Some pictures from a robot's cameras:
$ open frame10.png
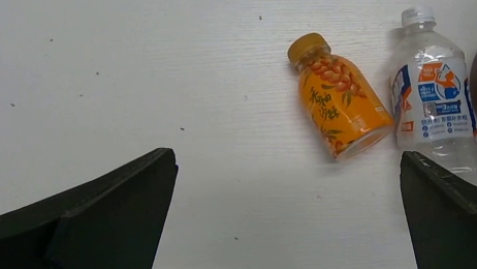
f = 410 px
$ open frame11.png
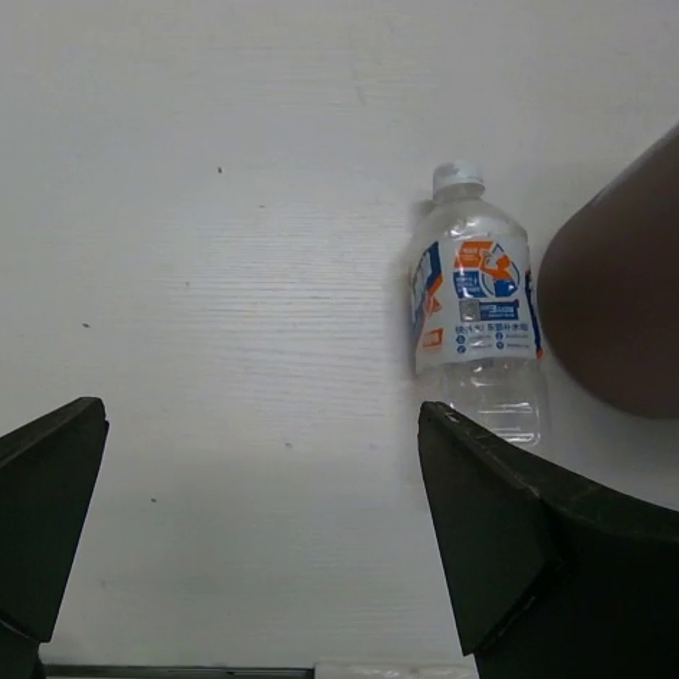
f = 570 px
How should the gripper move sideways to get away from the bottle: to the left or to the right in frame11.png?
left

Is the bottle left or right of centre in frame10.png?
right

